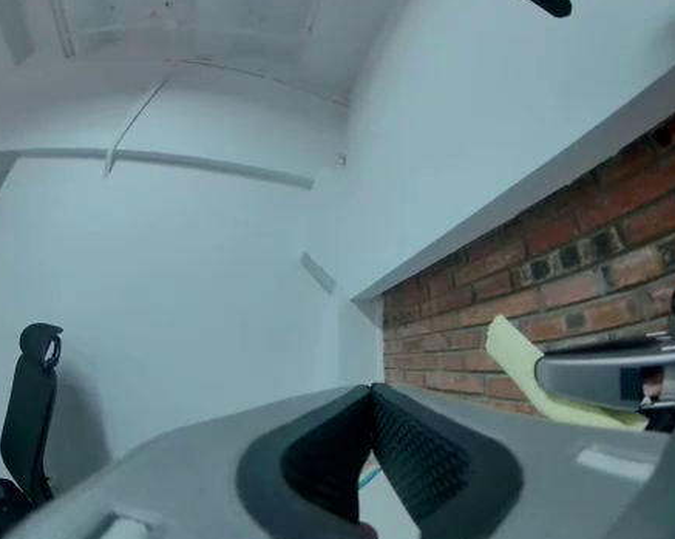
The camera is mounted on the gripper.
Input: What depth does the camera see the spot at pixel <457, 212> at in inches?
Output: about 17.3 in
Input: Is the distance from the camera to the spot at pixel <212, 411> greater than the distance to the spot at pixel <527, 329>?
Output: yes
Input: How much distance separates the camera from the spot at pixel <481, 94> in inches?
Output: about 15.2 in
Input: From where this photo was taken, how far away is the spot at pixel <530, 275> in inches?
Output: about 15.4 in
Input: What's the 3D distance the spot at pixel <481, 94> to the spot at pixel <530, 275> in inches?
Output: about 16.4 in
